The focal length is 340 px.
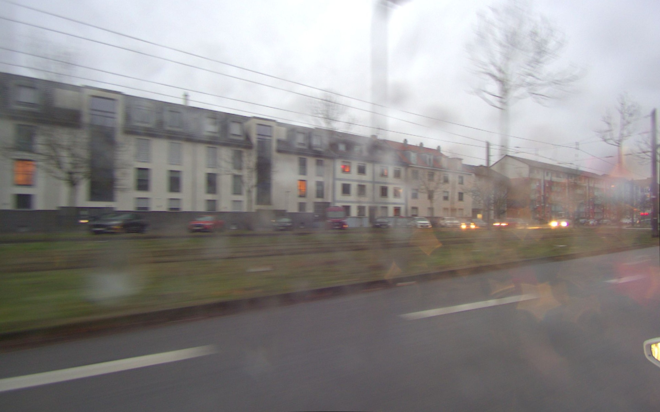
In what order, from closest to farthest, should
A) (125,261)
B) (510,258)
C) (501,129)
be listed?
(125,261) < (510,258) < (501,129)

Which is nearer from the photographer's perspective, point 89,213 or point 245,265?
point 245,265

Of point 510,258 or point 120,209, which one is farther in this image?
point 120,209

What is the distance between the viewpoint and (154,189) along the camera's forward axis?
1339 inches

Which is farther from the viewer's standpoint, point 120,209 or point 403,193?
point 403,193

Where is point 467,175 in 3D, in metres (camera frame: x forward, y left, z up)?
(66.10, -26.42, 6.21)

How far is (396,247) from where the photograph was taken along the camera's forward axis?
12072 millimetres

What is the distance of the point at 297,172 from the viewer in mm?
43697

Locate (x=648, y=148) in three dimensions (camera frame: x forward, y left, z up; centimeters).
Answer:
(2307, -2151, 396)

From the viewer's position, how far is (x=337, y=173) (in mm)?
47542

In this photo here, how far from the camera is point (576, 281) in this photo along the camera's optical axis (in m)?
7.44

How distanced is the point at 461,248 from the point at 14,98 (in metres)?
36.7

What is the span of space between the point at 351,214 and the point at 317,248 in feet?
123

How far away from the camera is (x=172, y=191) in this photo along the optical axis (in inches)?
1378

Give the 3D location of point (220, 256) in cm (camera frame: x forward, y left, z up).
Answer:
(906, 300, -125)

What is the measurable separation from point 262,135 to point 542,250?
3502 cm

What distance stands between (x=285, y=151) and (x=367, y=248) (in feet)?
107

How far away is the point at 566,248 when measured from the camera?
12.9 metres

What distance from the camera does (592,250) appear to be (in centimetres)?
1340

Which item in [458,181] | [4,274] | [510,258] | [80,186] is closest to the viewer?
[4,274]

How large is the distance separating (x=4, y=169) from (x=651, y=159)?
1909 inches

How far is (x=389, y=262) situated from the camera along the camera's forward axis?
8.32m

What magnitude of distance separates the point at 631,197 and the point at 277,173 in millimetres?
63700
